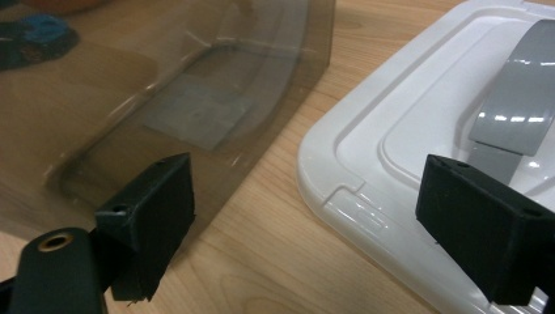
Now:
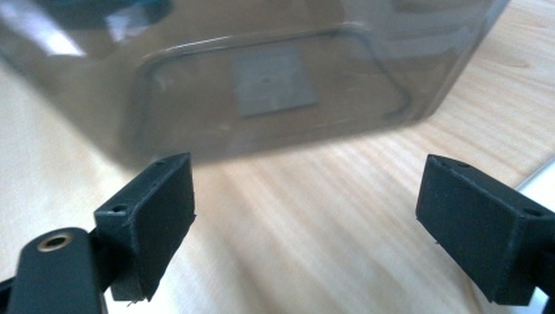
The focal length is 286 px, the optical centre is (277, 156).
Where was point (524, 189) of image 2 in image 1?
[343, 111]
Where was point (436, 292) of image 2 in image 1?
[273, 192]
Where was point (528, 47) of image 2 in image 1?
[363, 12]
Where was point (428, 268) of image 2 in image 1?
[269, 179]
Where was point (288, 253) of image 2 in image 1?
hidden
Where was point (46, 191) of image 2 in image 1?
out of view
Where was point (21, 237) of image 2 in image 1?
out of view
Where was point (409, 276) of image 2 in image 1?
[254, 188]
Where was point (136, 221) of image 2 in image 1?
on the gripper
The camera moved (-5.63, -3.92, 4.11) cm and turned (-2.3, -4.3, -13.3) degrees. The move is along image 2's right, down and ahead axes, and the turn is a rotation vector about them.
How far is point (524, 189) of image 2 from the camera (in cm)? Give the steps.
In image 1: (343, 111)
Lens distortion: small
Without the rotation = (343, 111) rotated by (2.3, 4.3, 13.3) degrees = (377, 118)
Disparity in x = 377 - 524 = -147 px
Pixels from centre = 377 - 277 = 100 px
Depth = (focal length * move right - pixels from centre * move ahead) / disparity = (286 * (-5.63) - 100 * 4.11) / (-147) = (-1610.18 - 411) / (-147) = -2021.18 / (-147) = 13.7 cm
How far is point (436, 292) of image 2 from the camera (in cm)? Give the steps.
In image 1: (273, 192)
Lens distortion: small
Without the rotation = (273, 192) rotated by (2.3, 4.3, 13.3) degrees = (287, 181)
Disparity in x = 287 - 436 = -149 px
Pixels from centre = 287 - 277 = 10 px
Depth = (focal length * move right - pixels from centre * move ahead) / disparity = (286 * (-5.63) - 10 * 4.11) / (-149) = (-1610.18 - 41.1) / (-149) = -1651.28 / (-149) = 11.1 cm
